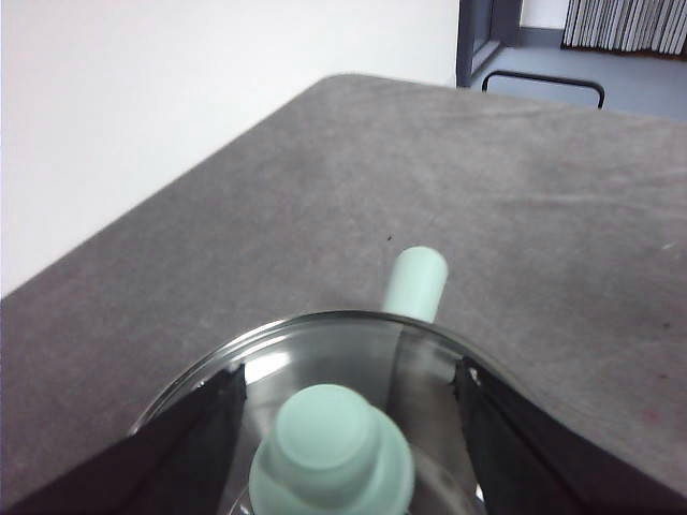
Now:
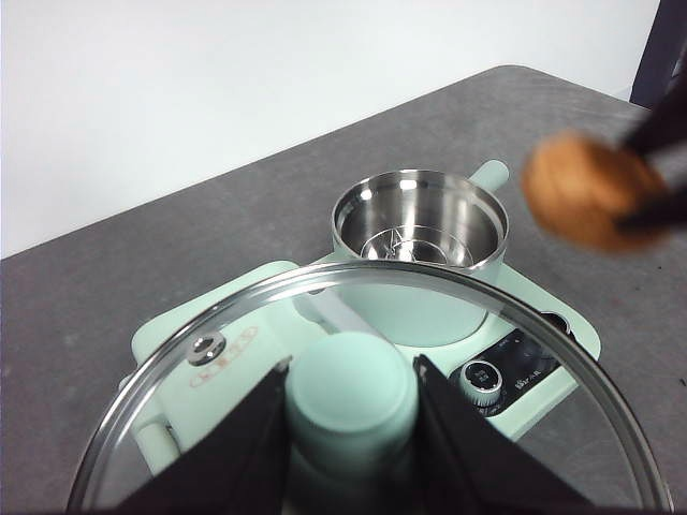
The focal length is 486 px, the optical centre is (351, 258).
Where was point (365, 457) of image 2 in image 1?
moved
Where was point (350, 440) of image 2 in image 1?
moved
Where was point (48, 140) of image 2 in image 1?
out of view
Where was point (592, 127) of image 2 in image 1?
[466, 133]
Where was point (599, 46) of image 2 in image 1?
[419, 37]
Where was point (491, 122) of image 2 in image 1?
[343, 155]
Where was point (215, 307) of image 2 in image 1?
moved
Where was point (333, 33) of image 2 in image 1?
[60, 75]
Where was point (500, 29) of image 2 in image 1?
[313, 32]
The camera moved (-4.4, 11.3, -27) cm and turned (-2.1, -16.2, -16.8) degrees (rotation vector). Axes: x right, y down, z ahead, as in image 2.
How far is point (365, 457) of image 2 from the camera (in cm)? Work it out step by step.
In image 1: it moved, so can't triangulate
Estimated depth: about 10.2 cm
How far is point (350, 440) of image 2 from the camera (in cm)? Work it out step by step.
In image 1: it moved, so can't triangulate
Estimated depth: about 10.0 cm
